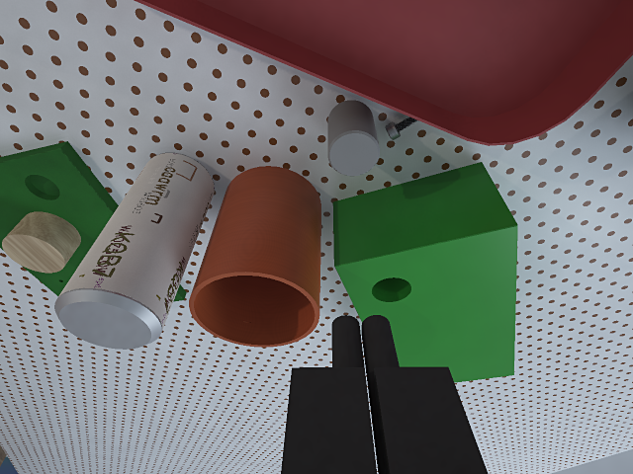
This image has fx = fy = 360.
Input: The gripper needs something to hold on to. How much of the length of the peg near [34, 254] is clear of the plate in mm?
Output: Roughly 27 mm.
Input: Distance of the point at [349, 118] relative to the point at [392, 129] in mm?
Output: Roughly 38 mm.
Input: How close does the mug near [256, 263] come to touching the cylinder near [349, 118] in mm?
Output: Roughly 41 mm.
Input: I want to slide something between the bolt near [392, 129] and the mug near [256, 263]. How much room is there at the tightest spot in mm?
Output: Roughly 71 mm.
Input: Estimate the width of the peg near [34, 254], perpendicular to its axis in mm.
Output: Roughly 46 mm.
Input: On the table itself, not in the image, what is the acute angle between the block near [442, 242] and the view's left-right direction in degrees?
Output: Roughly 70 deg.
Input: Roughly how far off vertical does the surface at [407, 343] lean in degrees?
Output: Roughly 90 deg.
